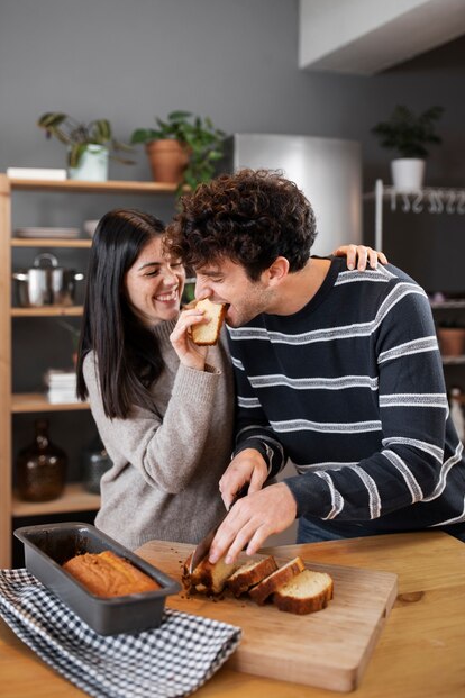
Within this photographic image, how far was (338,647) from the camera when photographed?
1.20 metres

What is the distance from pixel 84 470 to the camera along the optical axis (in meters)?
3.95

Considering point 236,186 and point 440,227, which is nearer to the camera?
point 236,186

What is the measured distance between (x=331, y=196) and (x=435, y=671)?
3.15 metres

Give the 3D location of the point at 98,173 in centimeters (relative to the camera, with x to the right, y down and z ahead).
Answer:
(-61, -80, 383)

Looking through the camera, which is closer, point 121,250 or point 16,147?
point 121,250

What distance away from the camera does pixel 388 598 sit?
137 centimetres

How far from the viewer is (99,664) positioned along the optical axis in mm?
1144

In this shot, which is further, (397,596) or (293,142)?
(293,142)

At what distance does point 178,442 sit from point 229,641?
69 cm

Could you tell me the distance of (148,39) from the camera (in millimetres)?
4193

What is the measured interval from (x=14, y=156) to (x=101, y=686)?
3.31 meters

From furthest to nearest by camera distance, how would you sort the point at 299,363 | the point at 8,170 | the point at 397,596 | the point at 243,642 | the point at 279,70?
the point at 279,70 > the point at 8,170 > the point at 299,363 > the point at 397,596 > the point at 243,642

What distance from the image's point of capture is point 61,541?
4.63 ft

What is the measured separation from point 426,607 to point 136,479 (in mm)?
797

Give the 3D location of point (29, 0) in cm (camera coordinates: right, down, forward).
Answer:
(-96, -165, 398)

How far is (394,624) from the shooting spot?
1.34m

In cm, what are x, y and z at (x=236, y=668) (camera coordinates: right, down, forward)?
(1, 46, 120)

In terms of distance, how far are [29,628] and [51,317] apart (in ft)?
9.76

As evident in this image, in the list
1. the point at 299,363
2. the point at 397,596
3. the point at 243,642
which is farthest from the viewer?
the point at 299,363

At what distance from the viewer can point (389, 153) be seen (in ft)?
15.5

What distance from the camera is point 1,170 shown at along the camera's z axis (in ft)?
13.1

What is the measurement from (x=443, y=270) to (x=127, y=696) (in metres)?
4.16
